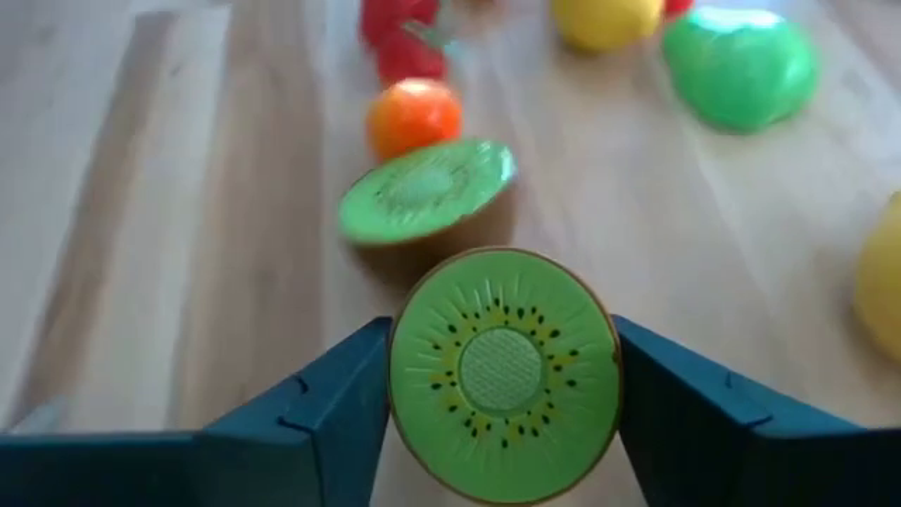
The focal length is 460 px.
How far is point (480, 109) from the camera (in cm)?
17.8
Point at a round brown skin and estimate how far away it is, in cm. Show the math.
Pixel: (399, 262)
Edges: (368, 271), (515, 210)
Size in pixels = √((515 - 368)² + (271 - 210)²) = 159 px
Actual size ≈ 4.2 cm
Depth = focal length · actual size / size in pixels = 460 · 4.2 / 159 = 12.2 cm
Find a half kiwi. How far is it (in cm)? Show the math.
Pixel: (504, 379)
Edges: (390, 376), (620, 376)
Size in pixels = 620 - 390 = 230 px
Actual size ≈ 4.5 cm
Depth = focal length · actual size / size in pixels = 460 · 4.5 / 230 = 9.0 cm
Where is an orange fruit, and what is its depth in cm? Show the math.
Pixel: (414, 120)
Edges: (367, 128), (457, 100)
Size in pixels = √((457 - 367)² + (128 - 100)²) = 94 px
Actual size ≈ 3.1 cm
Depth = focal length · actual size / size in pixels = 460 · 3.1 / 94 = 15.2 cm
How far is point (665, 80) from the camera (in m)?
0.184
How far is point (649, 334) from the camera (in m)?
0.093
